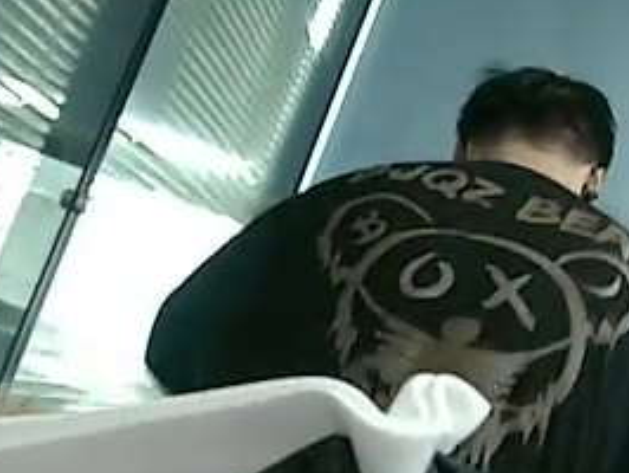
Verify: pixel (x=341, y=27) has smaller depth from the camera than pixel (x=13, y=351). True or false?
false
Verify: pixel (x=62, y=53) has smaller depth from the camera than pixel (x=187, y=121). True or false?
true
What distance is there between pixel (x=13, y=351) and pixel (x=152, y=107) in m? A rough figure will do.
Somewhere around 0.4 meters.
